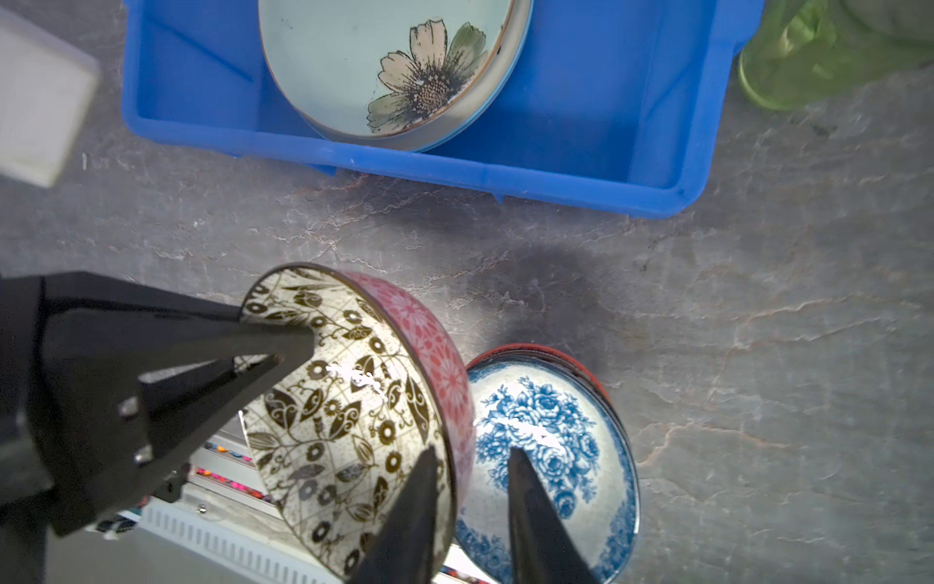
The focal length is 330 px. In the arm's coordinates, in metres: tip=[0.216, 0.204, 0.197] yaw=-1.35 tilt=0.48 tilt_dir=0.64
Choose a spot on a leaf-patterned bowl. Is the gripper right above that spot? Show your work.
Leaf-patterned bowl: at (338, 430)
Going straight down, the gripper lands at: (471, 460)
Gap right in the image ≈ -0.080 m
Gap up in the image ≈ -0.023 m (measured in the arm's xy plane; from this camera angle, the point appears above the landing spot)
Image right, in the arm's axes = (cos(yaw), sin(yaw)) = (cos(-1.35), sin(-1.35)) = (0.219, -0.976)
Image up, in the arm's axes = (-sin(yaw), cos(yaw)) = (0.976, 0.219)
Move = gap right × image right + gap up × image up = -0.080 × (0.219, -0.976) + (-0.023) × (0.976, 0.219) = (-0.040, 0.073) m
Goal = tip + move = (0.216, 0.204) + (-0.040, 0.073) = (0.176, 0.277) m
Length of the move = √((-0.040)² + 0.073²) = 0.083 m
Lined up (within 0.02 m)? 0.083 ≥ 0.02, so no
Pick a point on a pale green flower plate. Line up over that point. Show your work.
Pale green flower plate: at (390, 74)
Going straight down, the gripper lands at: (471, 460)
Gap right in the image ≈ -0.089 m
Gap up in the image ≈ 0.190 m
Image right, in the arm's axes = (cos(yaw), sin(yaw)) = (cos(-1.35), sin(-1.35)) = (0.219, -0.976)
Image up, in the arm's axes = (-sin(yaw), cos(yaw)) = (0.976, 0.219)
Move = gap right × image right + gap up × image up = -0.089 × (0.219, -0.976) + 0.190 × (0.976, 0.219) = (0.166, 0.128) m
Goal = tip + move = (0.216, 0.204) + (0.166, 0.128) = (0.382, 0.332) m
Length of the move = √(0.166² + 0.128²) = 0.210 m
Lined up before the move (within 0.02 m)? 0.210 ≥ 0.02, so no
